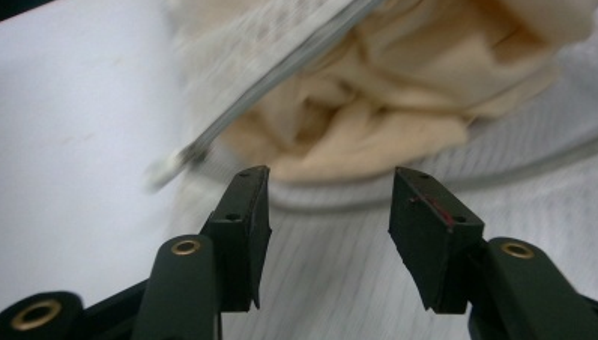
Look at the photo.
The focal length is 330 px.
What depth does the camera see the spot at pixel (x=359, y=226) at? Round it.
~0.15 m
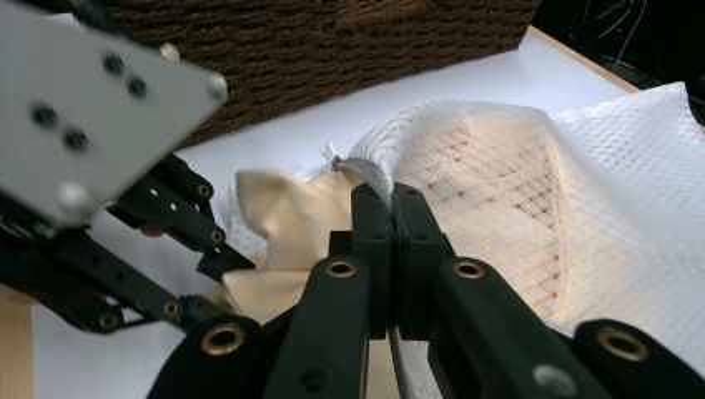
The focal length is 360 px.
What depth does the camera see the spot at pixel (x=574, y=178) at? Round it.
~0.22 m
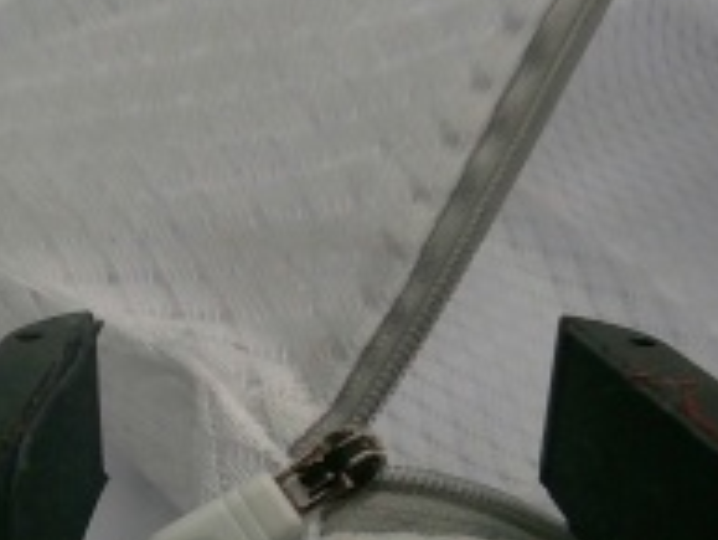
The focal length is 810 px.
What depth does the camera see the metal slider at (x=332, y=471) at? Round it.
~0.08 m
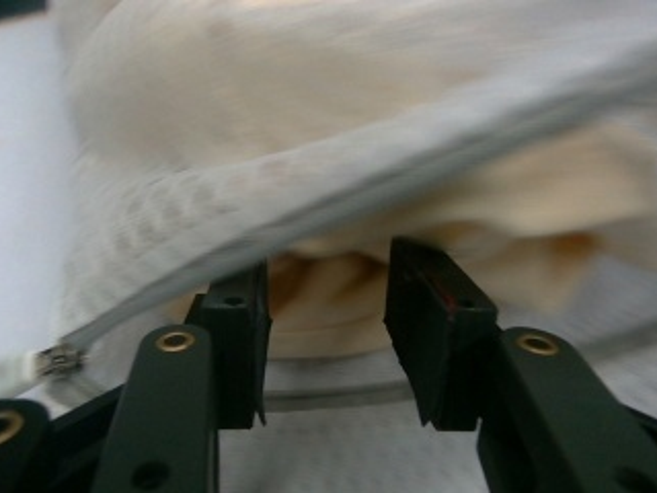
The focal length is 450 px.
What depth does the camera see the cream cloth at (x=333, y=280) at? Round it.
~0.12 m
